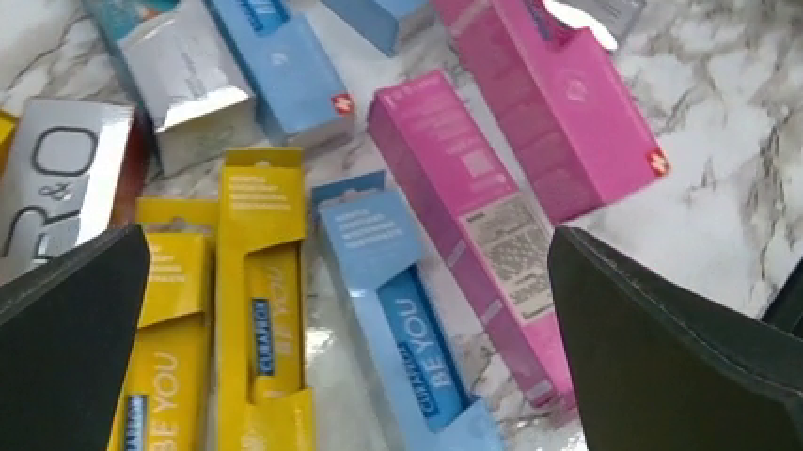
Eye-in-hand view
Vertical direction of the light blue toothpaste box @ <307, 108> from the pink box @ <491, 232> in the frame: up
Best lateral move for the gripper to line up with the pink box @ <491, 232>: right.
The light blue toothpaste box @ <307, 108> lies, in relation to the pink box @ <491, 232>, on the left side of it in the image.
